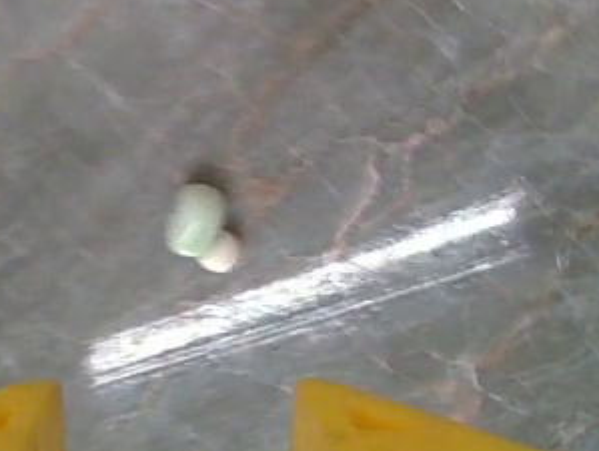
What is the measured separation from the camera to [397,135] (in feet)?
0.702

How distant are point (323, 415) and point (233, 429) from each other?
0.611 ft

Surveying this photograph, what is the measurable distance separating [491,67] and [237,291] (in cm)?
9.7

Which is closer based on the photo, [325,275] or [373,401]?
[373,401]

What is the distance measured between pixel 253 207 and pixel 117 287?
0.174ft

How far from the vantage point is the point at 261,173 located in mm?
223

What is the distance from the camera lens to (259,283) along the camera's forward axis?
23.8 centimetres

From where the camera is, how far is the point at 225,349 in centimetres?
25.0

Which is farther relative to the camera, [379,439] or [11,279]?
[11,279]

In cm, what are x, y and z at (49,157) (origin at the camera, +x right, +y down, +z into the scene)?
(-7.5, -2.0, 22.9)

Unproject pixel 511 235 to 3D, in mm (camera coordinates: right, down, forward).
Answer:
(56, 2, 223)

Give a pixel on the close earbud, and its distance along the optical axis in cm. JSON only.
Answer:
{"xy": [193, 221], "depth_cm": 21.8}

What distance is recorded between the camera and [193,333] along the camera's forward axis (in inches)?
9.78

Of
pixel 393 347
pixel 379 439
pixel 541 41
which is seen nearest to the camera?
pixel 379 439

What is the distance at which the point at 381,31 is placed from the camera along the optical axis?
0.203m

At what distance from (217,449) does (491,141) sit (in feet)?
0.439

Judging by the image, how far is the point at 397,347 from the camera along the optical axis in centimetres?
24.2

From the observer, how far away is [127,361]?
0.256 meters
